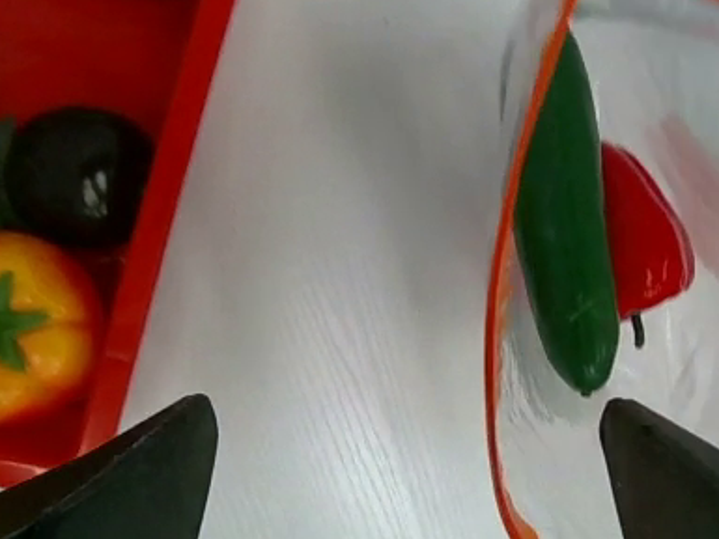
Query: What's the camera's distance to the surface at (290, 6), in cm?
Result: About 40.7 centimeters.
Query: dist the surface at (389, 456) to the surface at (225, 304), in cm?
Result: About 12.3 centimeters.
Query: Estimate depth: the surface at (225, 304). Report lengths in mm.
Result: About 390 millimeters.
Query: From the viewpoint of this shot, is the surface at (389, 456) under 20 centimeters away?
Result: No.
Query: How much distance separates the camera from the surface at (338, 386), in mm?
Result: About 399 millimeters.
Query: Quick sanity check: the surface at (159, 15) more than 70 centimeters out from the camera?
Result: No.
